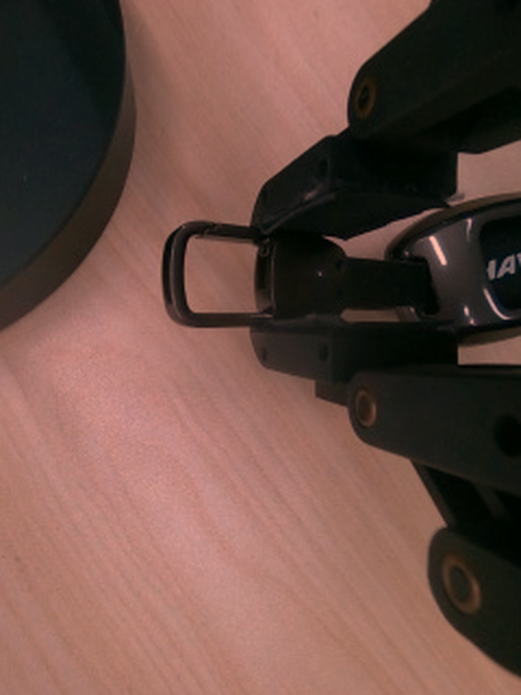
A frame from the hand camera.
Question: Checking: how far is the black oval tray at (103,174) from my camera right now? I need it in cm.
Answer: It's 11.5 centimetres away.

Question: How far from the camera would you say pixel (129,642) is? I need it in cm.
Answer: Close to 13.4 centimetres.

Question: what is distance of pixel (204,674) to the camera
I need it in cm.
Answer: Maybe 13.7 centimetres.

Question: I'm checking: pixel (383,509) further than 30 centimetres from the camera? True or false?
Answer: False.

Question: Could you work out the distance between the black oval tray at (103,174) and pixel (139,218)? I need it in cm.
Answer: Somewhere around 2.4 centimetres.

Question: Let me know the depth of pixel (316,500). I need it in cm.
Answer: It's 14.4 centimetres away.

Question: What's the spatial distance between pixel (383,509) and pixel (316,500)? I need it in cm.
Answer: It comes to 2.2 centimetres.

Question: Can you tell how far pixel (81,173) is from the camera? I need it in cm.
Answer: Its depth is about 13.7 centimetres.

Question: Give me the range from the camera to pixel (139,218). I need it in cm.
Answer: Pixel (139,218) sits about 13.9 centimetres away.

